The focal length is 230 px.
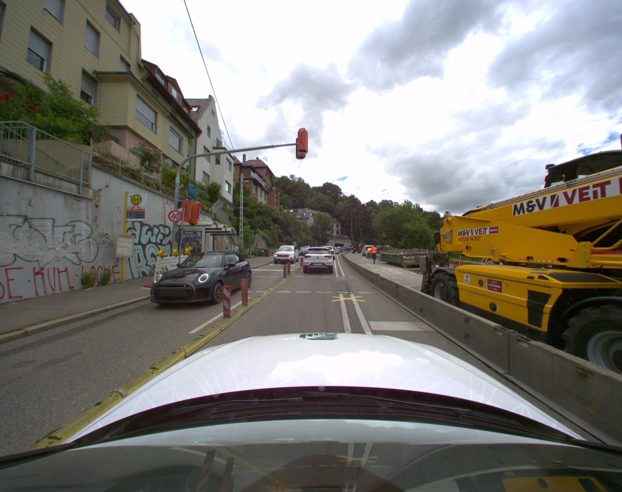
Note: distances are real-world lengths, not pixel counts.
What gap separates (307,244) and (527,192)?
184ft

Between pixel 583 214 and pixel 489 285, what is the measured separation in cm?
149

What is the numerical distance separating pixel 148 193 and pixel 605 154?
1447cm

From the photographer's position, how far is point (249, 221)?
30.5 metres

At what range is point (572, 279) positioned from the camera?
286 cm

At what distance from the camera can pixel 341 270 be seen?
14.9 meters

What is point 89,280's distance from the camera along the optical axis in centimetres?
780

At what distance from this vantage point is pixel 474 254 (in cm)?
523

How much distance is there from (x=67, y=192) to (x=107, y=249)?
7.32 ft

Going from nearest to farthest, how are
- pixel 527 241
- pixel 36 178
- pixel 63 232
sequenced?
pixel 527 241
pixel 36 178
pixel 63 232

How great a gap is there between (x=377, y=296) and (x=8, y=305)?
31.3 feet

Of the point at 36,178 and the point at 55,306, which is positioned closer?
the point at 55,306

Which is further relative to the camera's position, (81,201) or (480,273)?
(81,201)

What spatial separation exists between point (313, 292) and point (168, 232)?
9353mm

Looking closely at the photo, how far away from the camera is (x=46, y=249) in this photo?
6.74m

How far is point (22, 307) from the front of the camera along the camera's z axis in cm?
550

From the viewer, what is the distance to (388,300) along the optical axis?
21.8 feet

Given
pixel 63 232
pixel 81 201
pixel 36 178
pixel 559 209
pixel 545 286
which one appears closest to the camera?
pixel 545 286

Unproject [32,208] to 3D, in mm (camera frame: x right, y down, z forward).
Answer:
(-7875, -986, 6473)

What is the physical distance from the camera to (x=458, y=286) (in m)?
4.49

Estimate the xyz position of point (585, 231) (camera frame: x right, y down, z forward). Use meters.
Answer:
(4.05, -0.20, 3.49)

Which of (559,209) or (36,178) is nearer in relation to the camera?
(559,209)

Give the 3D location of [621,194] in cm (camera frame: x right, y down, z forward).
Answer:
(376, -61, 286)
